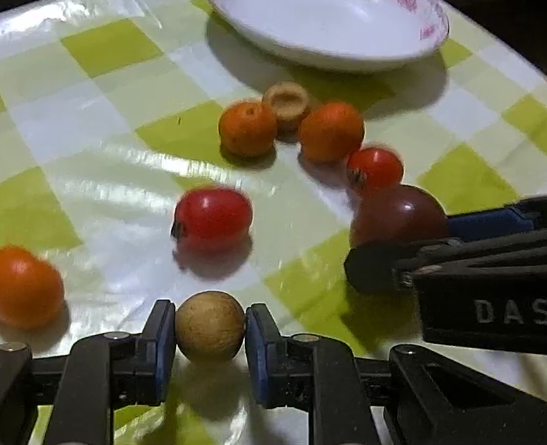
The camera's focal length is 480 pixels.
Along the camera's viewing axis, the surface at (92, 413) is 7.0 centimeters out.
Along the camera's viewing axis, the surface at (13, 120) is 23.9 centimeters out.
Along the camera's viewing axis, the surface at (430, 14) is 33.2 centimeters out.
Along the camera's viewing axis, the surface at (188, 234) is 19.6 centimeters out.
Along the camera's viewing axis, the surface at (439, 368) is 9.2 centimeters out.
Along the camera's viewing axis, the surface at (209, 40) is 31.5 centimeters out.
